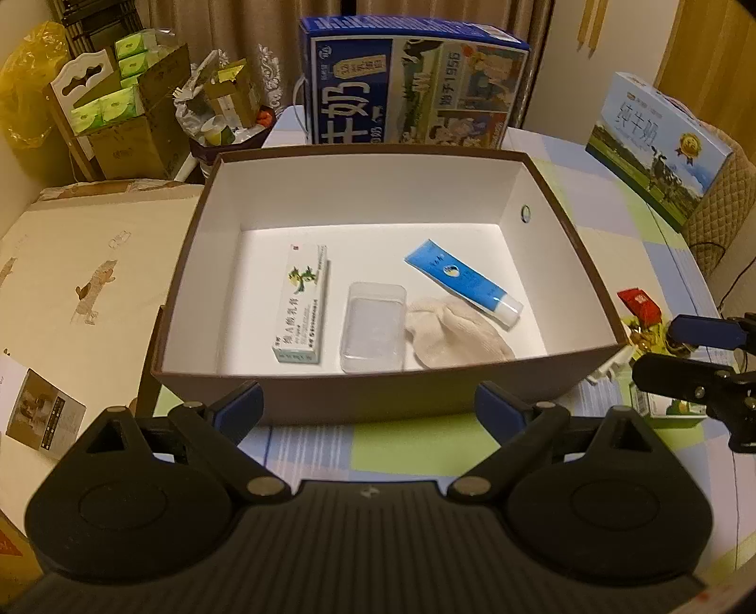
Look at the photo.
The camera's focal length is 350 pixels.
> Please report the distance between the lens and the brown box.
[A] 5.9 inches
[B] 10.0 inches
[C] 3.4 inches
[B]
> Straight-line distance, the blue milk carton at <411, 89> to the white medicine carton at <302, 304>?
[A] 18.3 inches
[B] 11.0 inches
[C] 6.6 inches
[B]
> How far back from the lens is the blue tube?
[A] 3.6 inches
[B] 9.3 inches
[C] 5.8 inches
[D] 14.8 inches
[D]
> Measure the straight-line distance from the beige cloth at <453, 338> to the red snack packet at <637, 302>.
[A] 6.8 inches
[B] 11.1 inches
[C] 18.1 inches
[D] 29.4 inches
[B]
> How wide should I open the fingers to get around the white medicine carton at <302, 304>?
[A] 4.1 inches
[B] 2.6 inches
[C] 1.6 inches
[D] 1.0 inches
[C]
